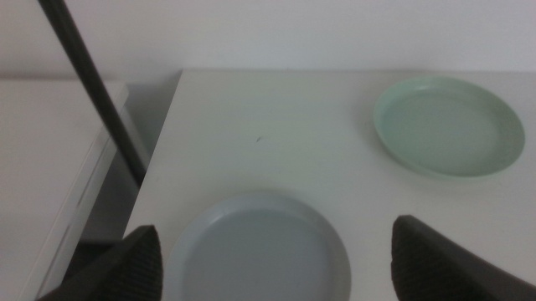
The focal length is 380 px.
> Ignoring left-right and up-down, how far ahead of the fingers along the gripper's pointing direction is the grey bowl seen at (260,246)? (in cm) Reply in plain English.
About 25.7 cm, forward only.
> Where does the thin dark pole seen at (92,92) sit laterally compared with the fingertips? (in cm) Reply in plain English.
It comes to 19.3 cm to the left.
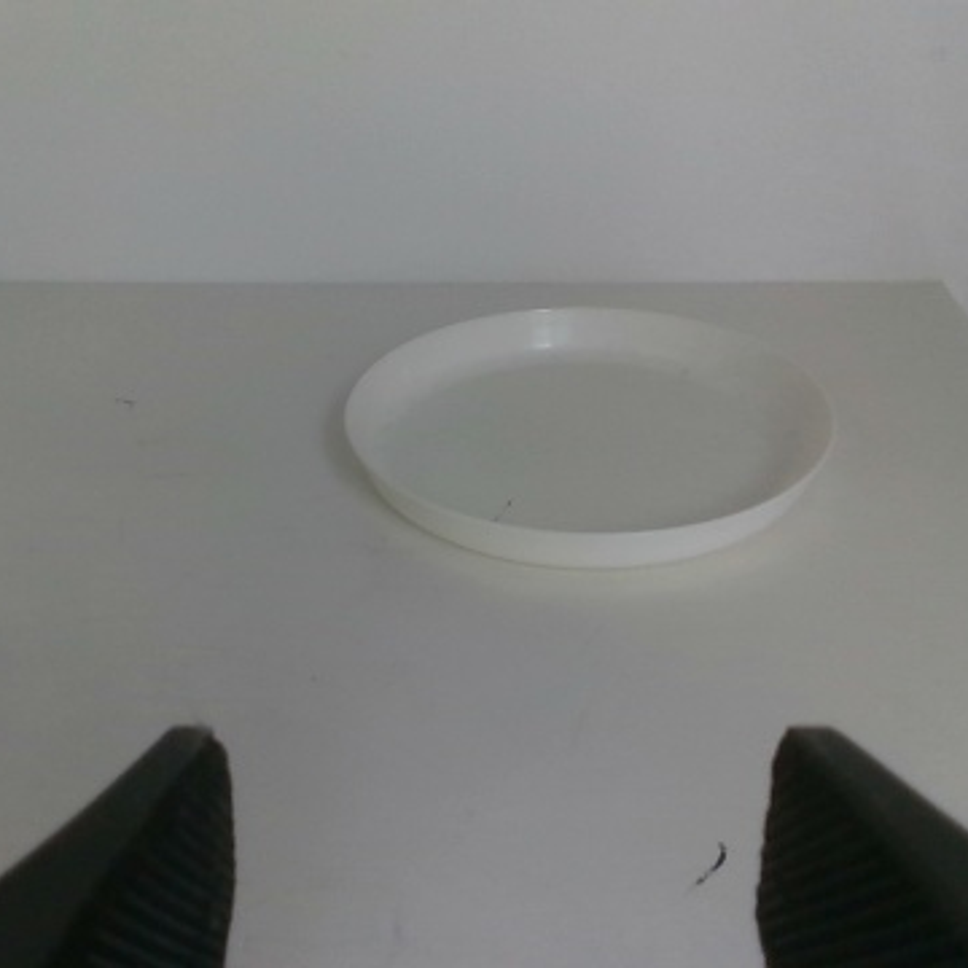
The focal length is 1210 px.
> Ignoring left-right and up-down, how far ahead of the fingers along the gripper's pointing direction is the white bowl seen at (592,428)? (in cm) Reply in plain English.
About 36.8 cm, forward only.
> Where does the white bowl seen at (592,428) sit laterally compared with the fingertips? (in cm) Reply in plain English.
It comes to 5.4 cm to the right.
